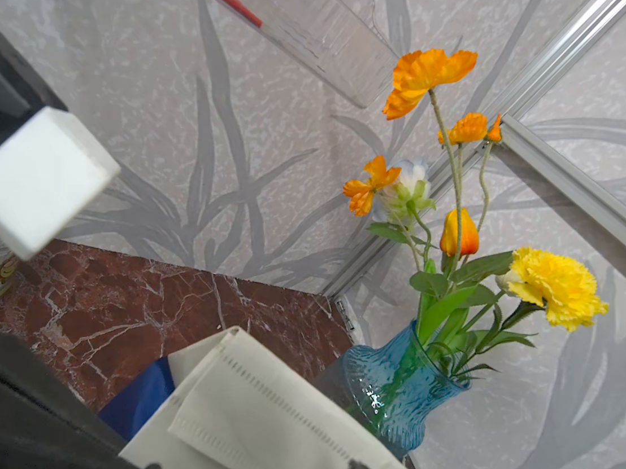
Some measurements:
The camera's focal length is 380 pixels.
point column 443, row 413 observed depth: 24 inches.
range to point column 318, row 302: 28 inches.
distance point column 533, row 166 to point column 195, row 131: 18 inches.
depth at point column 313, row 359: 23 inches.
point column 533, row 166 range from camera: 23 inches.
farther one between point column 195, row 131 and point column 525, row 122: Point column 525, row 122.
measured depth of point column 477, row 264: 15 inches.
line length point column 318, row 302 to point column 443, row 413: 10 inches.
